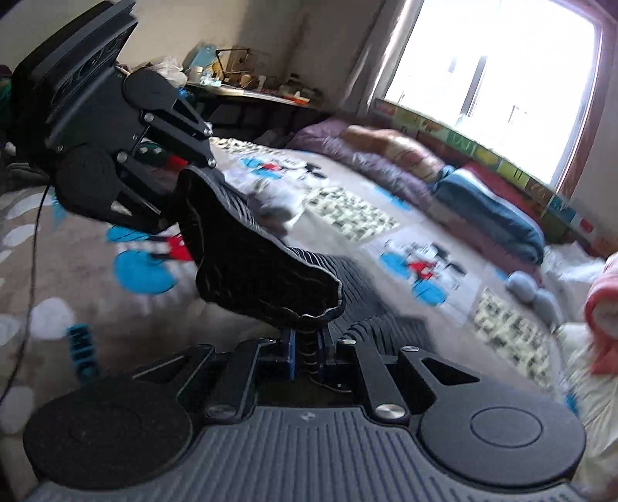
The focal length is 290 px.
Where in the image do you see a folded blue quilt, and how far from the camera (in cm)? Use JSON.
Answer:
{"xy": [491, 208], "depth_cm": 95.9}

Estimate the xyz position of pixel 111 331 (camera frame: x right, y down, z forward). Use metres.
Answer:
(-0.229, 0.085, 0.275)

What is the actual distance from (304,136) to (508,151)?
1160 millimetres

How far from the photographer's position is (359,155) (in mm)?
1284

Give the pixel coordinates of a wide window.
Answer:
(486, 65)

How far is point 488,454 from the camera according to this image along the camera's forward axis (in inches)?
1.46

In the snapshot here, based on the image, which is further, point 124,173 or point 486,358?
point 486,358

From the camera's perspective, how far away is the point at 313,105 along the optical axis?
171.6 cm

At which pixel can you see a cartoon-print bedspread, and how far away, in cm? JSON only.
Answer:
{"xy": [386, 247], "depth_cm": 70.3}

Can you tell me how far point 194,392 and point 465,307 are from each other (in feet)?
2.14

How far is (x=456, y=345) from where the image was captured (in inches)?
18.18

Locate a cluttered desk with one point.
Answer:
(247, 89)

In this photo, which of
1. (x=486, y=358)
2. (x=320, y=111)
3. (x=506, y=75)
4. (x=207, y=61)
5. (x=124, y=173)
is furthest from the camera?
(x=320, y=111)

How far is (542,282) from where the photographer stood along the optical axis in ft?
2.63

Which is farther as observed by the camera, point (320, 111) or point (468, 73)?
point (320, 111)

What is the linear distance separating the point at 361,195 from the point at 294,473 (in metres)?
1.02

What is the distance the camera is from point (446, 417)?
0.166 feet

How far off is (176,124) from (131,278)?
0.24 m

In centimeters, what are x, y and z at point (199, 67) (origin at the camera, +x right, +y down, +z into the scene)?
(-64.2, -116.1, 136.2)

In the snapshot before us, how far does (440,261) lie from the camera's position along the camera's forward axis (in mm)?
749

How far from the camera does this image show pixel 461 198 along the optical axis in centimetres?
101.5
